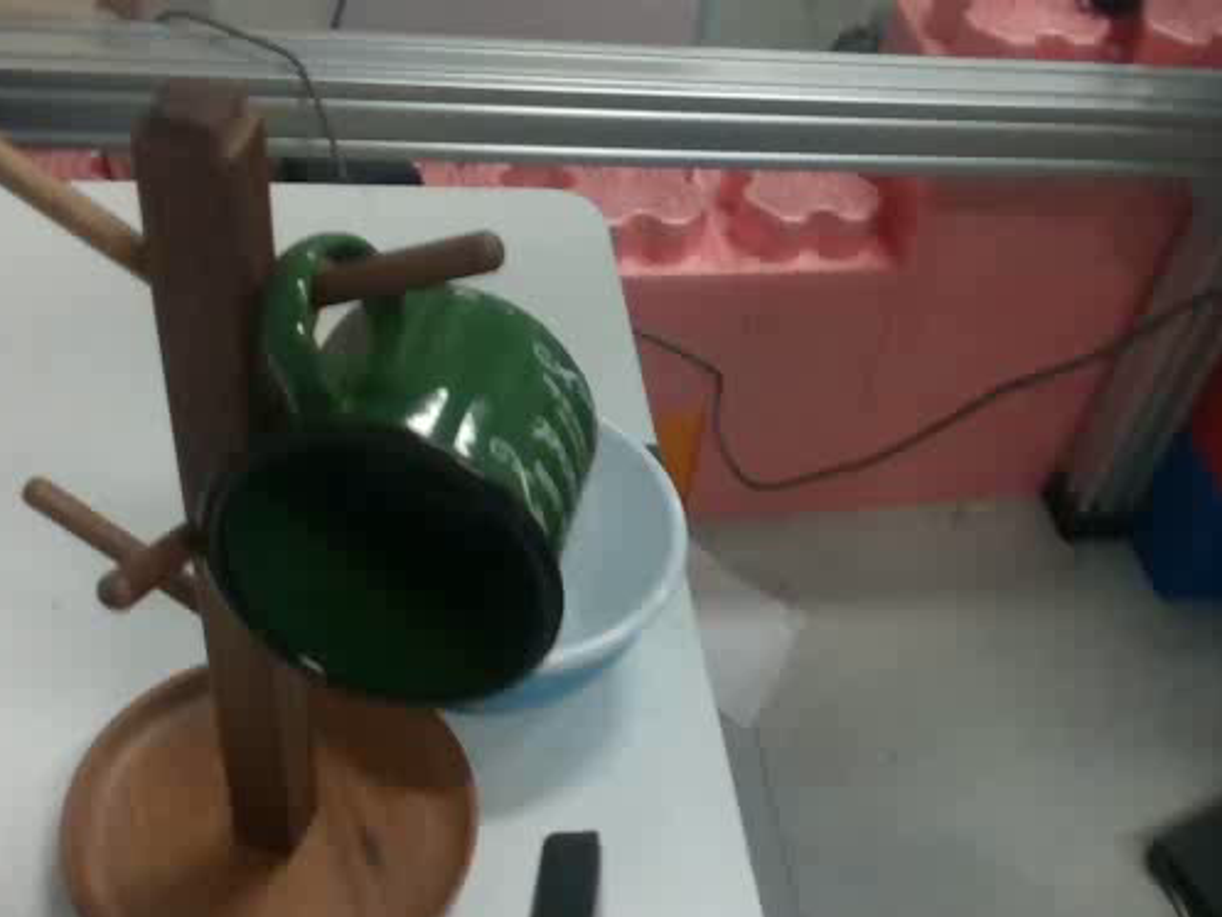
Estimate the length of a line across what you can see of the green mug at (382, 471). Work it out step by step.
Real size ≈ 7.4 cm
Opposite edges: (267, 440), (568, 522)
Size in the image = √((568 - 267)² + (522 - 440)²) = 312 px
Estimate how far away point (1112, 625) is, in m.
1.459
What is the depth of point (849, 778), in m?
1.309
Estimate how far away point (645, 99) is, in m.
1.022
